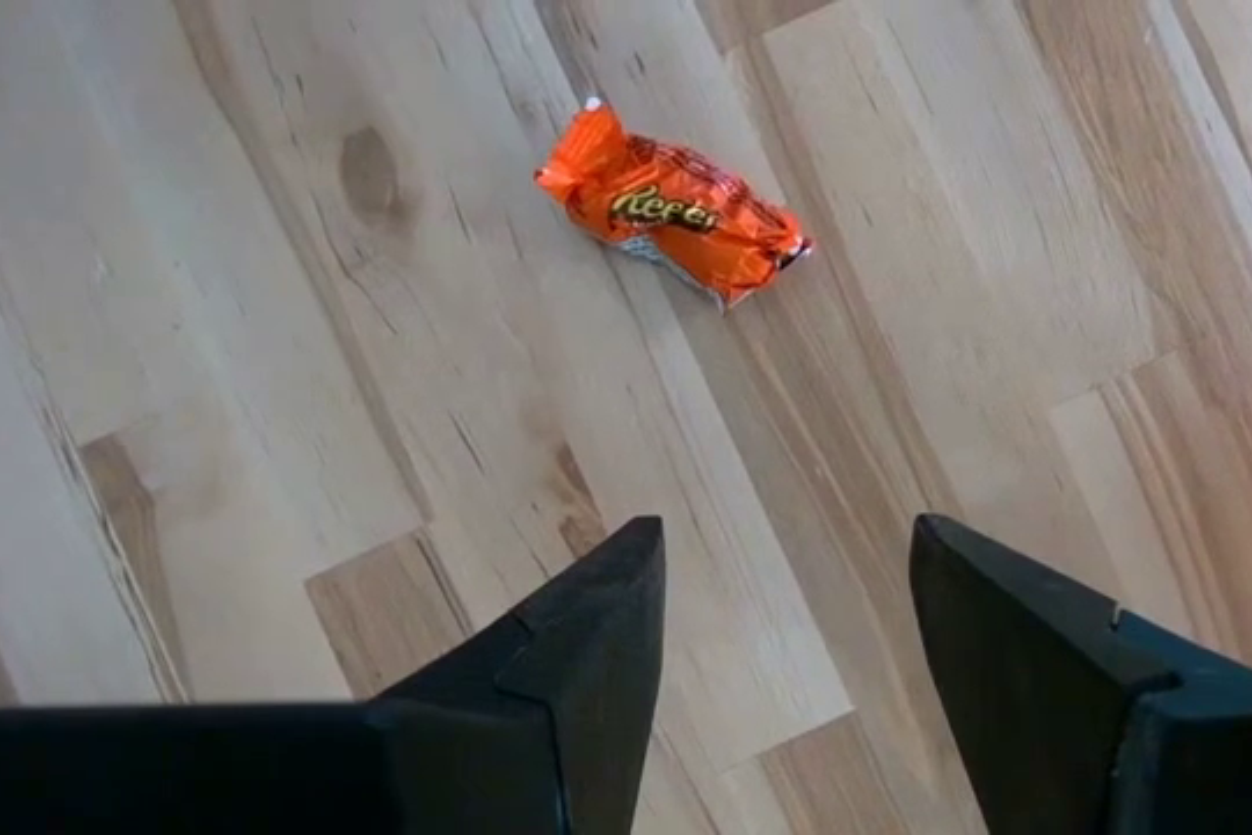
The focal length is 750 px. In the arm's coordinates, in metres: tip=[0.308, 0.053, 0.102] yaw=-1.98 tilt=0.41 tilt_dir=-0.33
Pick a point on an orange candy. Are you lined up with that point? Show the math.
Orange candy: pixel (638, 189)
Going straight down, the gripper lands at: (779, 499)
Error right in the image ≈ -0.038 m
Error up in the image ≈ 0.086 m
Image right, in the arm's axes = (cos(yaw), sin(yaw)) = (cos(-1.98), sin(-1.98)) = (-0.398, -0.917)
Image up, in the arm's axes = (-sin(yaw), cos(yaw)) = (0.917, -0.398)
Move = error right * image right + error up * image up = -0.038 * (-0.398, -0.917) + 0.086 * (0.917, -0.398) = (0.094, 0.001) m
Goal = tip + move = (0.308, 0.053) + (0.094, 0.001) = (0.402, 0.054) m
Distance to move = sqrt(0.094^2 + 0.001^2) = 0.094 m
Lined up (within 0.02 m)? 0.094 >= 0.02, so no
